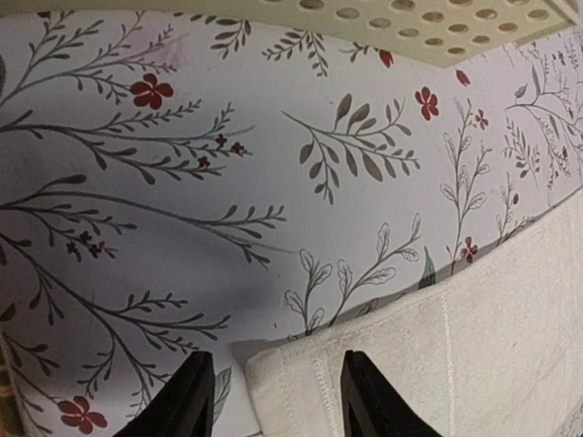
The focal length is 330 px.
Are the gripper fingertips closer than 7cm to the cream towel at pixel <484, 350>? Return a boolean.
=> False
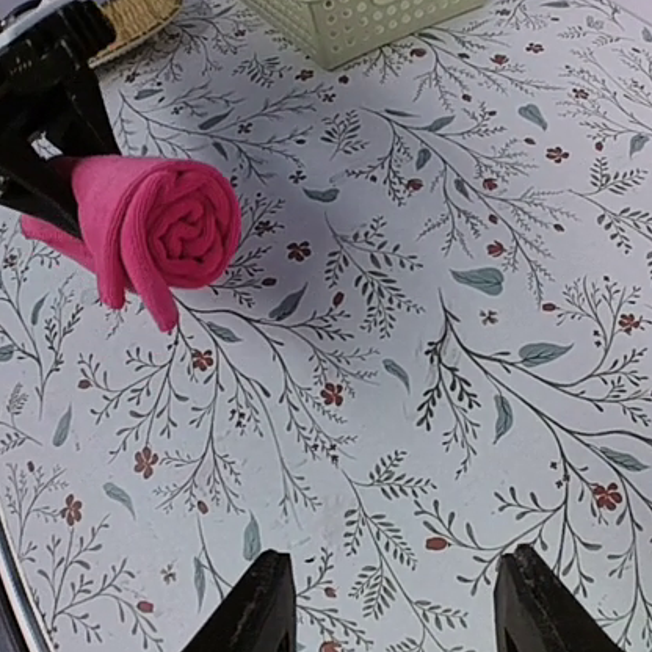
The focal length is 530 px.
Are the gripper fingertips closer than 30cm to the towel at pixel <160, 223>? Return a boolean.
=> True
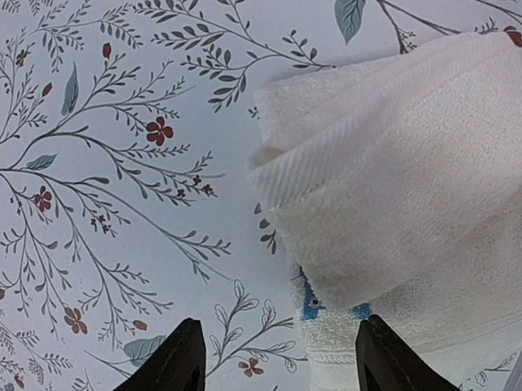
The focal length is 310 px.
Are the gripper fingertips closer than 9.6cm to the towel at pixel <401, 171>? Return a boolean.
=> True
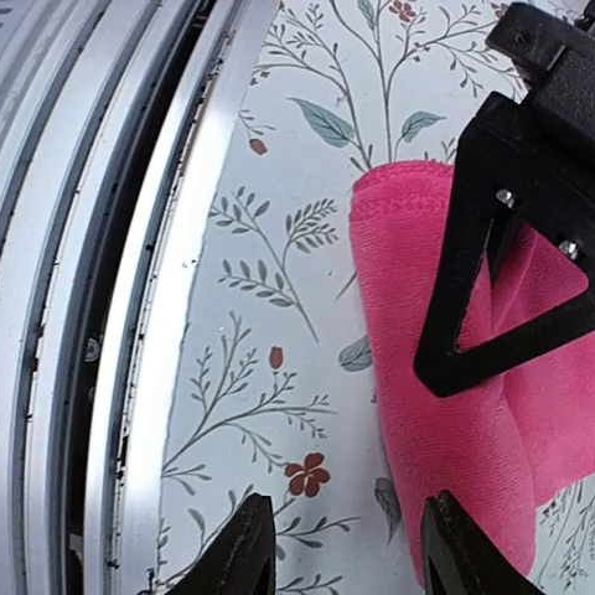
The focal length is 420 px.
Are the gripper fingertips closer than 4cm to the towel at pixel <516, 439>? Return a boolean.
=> False
